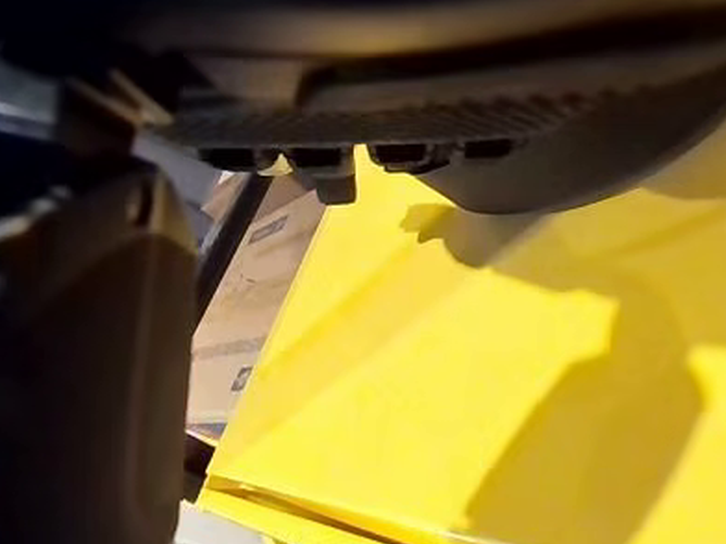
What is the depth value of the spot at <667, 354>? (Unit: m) about 0.148 meters
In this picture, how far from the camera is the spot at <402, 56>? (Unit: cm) about 5.5 centimeters
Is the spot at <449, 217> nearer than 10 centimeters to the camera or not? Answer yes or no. no
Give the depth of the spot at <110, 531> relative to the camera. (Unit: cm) about 5.8 centimeters
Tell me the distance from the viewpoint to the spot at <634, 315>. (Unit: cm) about 16.1 centimeters
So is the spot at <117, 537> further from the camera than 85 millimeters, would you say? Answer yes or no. no
